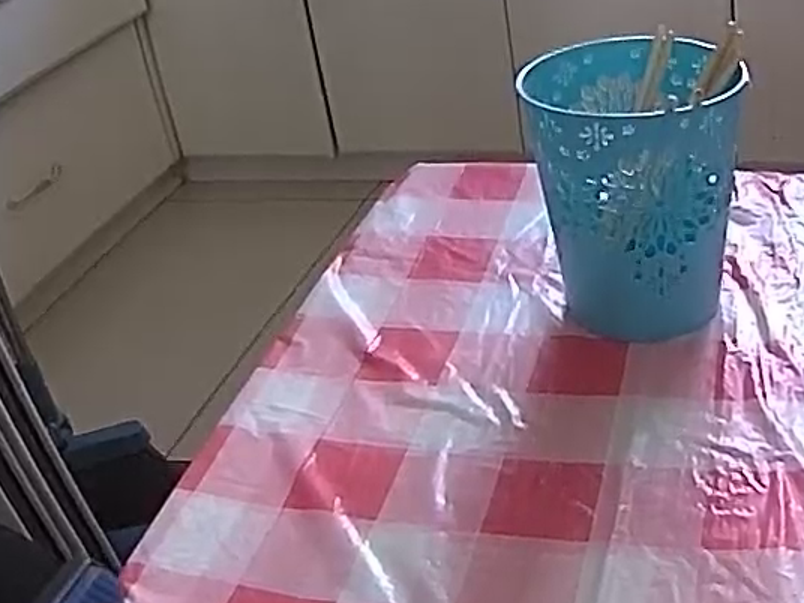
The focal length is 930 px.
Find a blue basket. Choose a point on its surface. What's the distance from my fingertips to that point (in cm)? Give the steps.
Where the fingertips would meet: pixel (509, 564), depth ≈ 12.9 cm
Blue basket: pixel (639, 189), depth ≈ 50.4 cm
Forward = object depth - fingertip depth = 50.4 - 12.9 = 37.5 cm
Right of the fingertips ≈ 7.5 cm
Down from the fingertips ≈ -10.3 cm
Straight-line distance = √(forward² + right² + down²) = √(37.5² + 7.5² + (-10.3)²) = 39.6 cm
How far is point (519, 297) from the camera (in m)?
0.629
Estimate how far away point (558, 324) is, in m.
0.598
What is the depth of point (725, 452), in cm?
48.1
